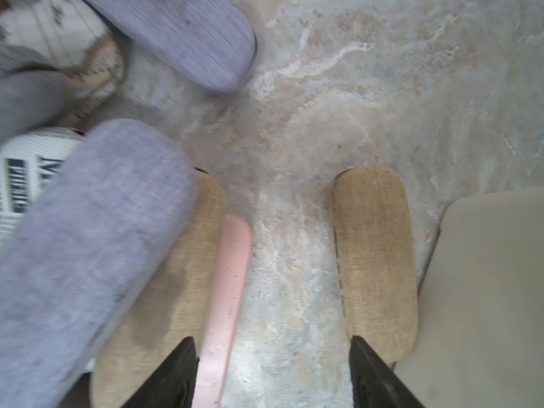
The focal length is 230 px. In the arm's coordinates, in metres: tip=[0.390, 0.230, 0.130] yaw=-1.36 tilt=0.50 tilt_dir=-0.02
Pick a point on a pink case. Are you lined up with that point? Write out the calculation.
Pink case: pixel (226, 296)
Going straight down, the gripper lands at: (254, 278)
Error right in the picture: about -0.024 m
Error up in the picture: about -0.006 m
Picture right, in the arm's axes = (cos(yaw), sin(yaw)) = (cos(-1.36), sin(-1.36)) = (0.209, -0.978)
Picture up, in the arm's axes = (-sin(yaw), cos(yaw)) = (0.978, 0.209)
Move = error right * picture right + error up * picture up = -0.024 * (0.209, -0.978) + (-0.006) * (0.978, 0.209) = (-0.011, 0.022) m
Goal = tip + move = (0.390, 0.230) + (-0.011, 0.022) = (0.379, 0.252) m
Distance to move = sqrt((-0.011)^2 + 0.022^2) = 0.025 m
Lined up (within 0.02 m)? 0.025 >= 0.02, so no
